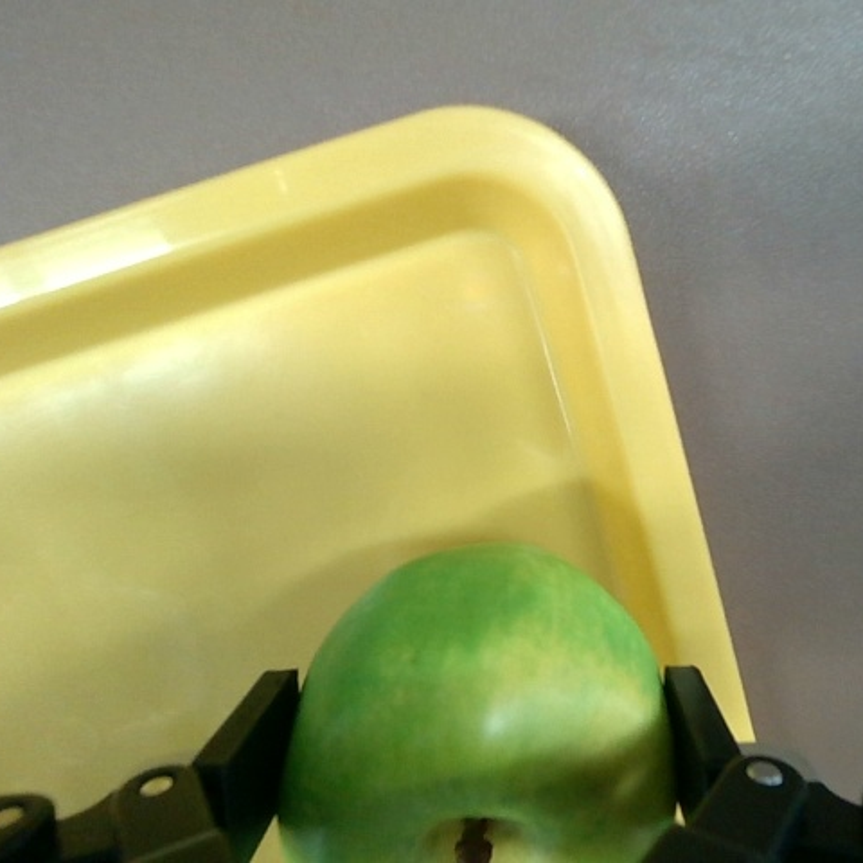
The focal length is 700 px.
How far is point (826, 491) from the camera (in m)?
0.201
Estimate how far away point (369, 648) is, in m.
0.128
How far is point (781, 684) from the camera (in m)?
0.215
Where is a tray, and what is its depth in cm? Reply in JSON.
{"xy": [326, 364], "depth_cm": 18.2}
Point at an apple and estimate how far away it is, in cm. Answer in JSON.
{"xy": [480, 718], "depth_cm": 11.8}
